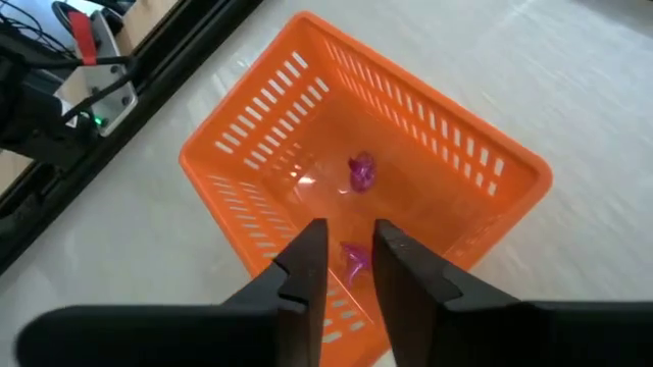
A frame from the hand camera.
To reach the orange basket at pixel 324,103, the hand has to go left.
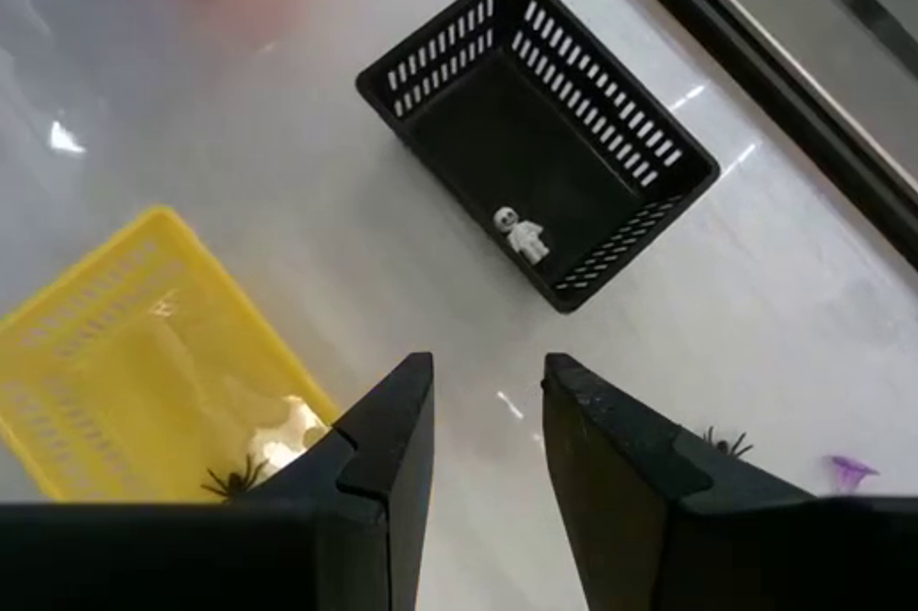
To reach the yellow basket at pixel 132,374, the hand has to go left.
